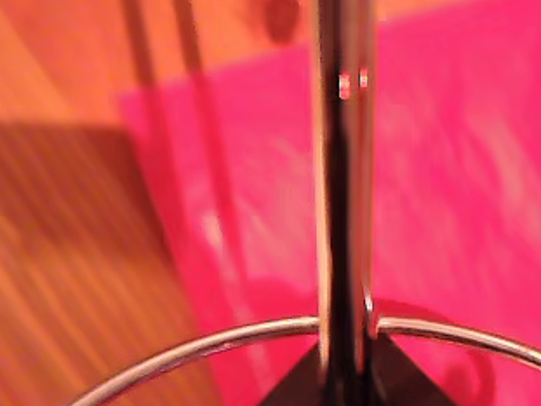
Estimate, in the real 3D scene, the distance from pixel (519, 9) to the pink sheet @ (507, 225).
0.068 metres
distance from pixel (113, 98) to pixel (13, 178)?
0.033 metres
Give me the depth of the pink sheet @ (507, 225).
0.228 metres
